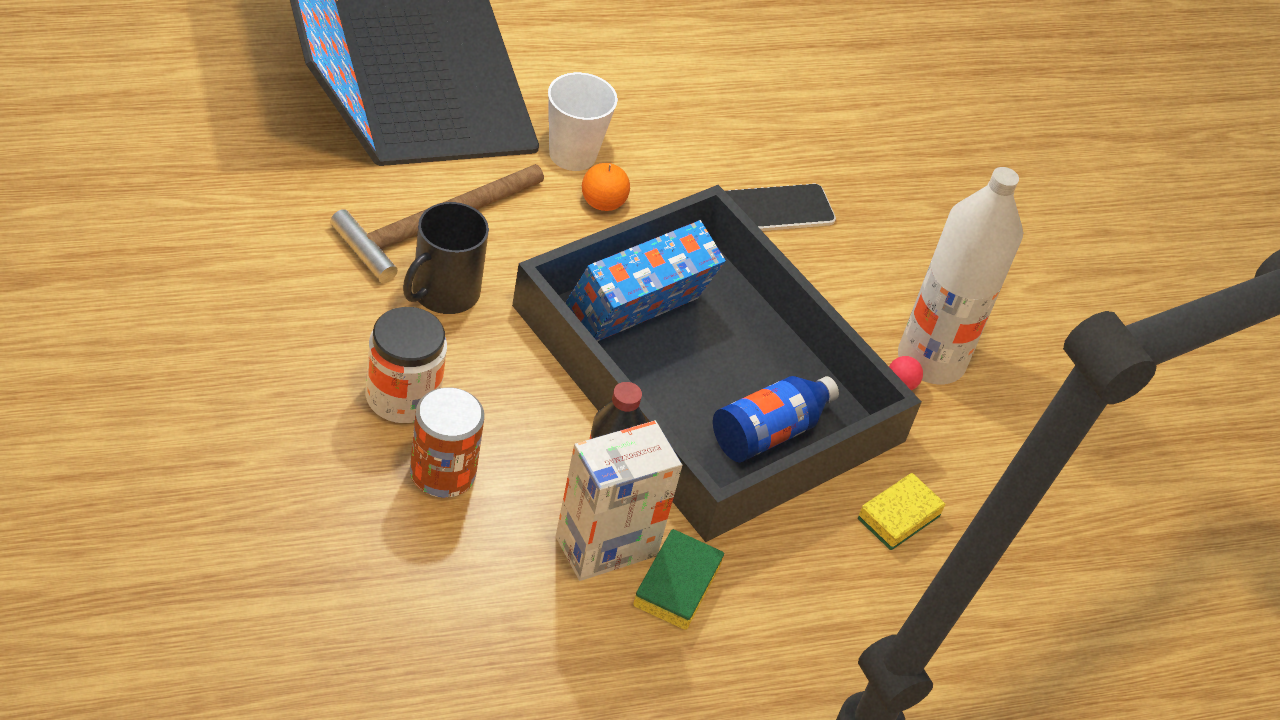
- How far from the camera would you say the sponge located at (x=901, y=511) is?
- 2.18 metres
- how far away is the spot at (x=1061, y=692) from the hammer located at (x=408, y=225)
- 0.95 metres
- Depth to the box located at (x=645, y=280), please.
- 2.25 metres
- i need the depth for the spot at (x=955, y=312)
- 2.26 metres
- what is distance between the box located at (x=645, y=280) and the sponge located at (x=901, y=511)
- 0.40 metres
- Measured from the camera, is the spot at (x=575, y=144) farther than the spot at (x=1061, y=692)?
- Yes
- Length of the straight line joining the spot at (x=955, y=312) and the spot at (x=465, y=450)?
- 0.61 metres
- Okay, the spot at (x=465, y=450) versus the spot at (x=596, y=181): which one's closer to the camera?
- The spot at (x=465, y=450)
